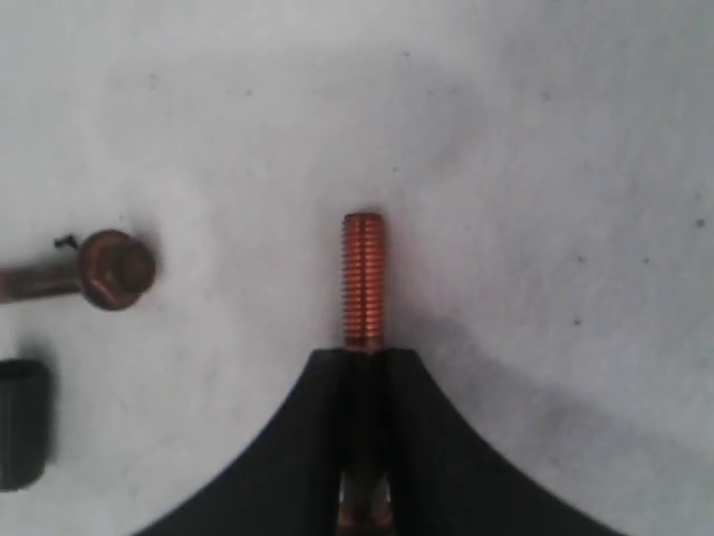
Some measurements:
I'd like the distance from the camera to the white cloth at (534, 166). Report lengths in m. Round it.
0.10 m
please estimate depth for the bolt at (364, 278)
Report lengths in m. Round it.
0.11 m
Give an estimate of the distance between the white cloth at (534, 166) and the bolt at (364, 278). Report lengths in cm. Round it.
4 cm
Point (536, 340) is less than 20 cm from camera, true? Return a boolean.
true
